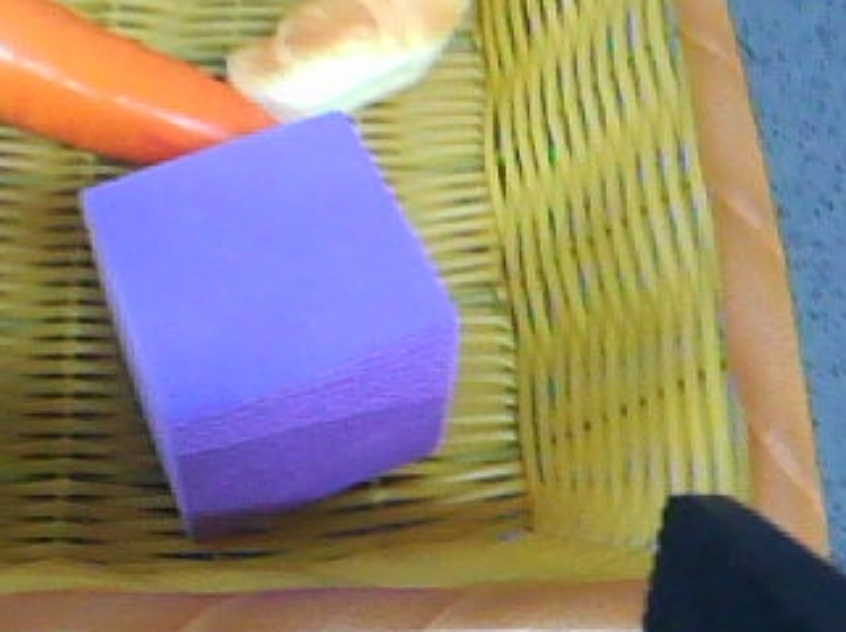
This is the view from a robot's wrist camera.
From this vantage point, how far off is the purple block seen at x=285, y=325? 0.243 meters.
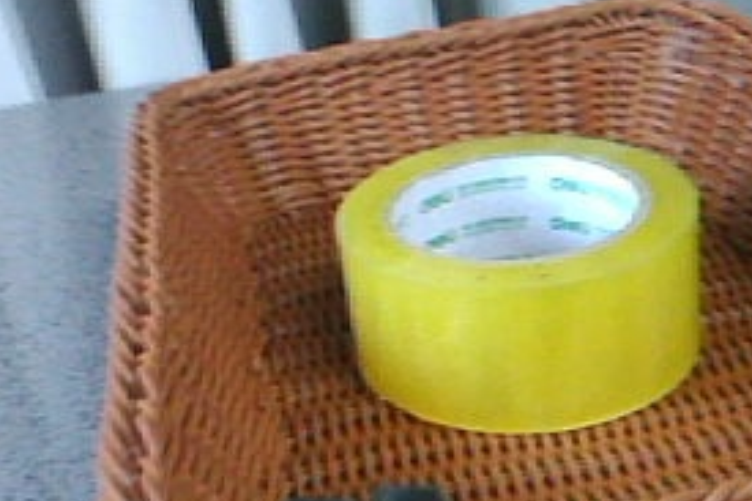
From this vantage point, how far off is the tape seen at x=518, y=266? 0.370 meters.
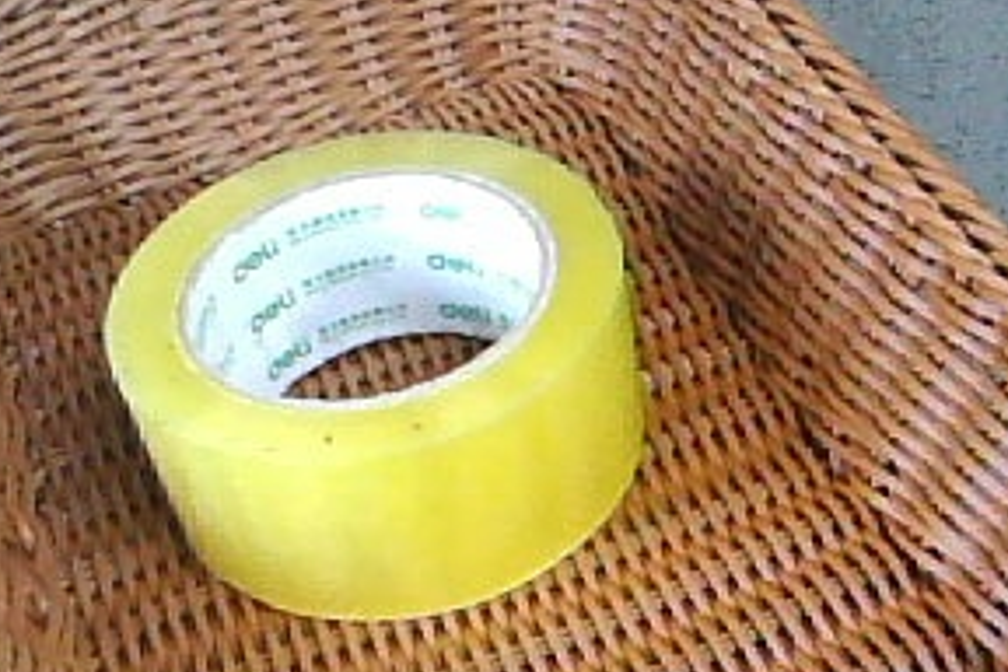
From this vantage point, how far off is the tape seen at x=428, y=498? 0.333 meters.
